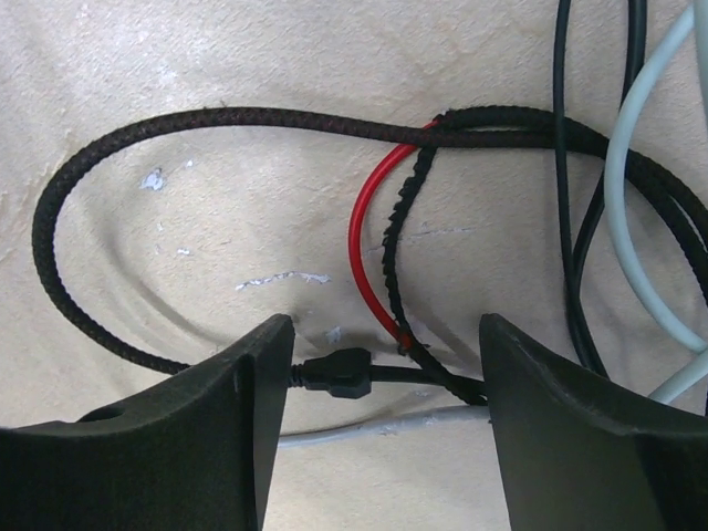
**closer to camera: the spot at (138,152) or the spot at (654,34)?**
spot at (654,34)

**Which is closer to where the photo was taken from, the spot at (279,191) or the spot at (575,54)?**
spot at (575,54)

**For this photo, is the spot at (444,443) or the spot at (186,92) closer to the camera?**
spot at (186,92)

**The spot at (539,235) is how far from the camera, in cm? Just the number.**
13.3

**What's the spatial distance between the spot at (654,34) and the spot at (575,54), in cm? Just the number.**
1.8

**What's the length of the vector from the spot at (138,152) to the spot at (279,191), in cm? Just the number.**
4.0

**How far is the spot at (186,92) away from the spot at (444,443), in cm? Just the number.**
14.3

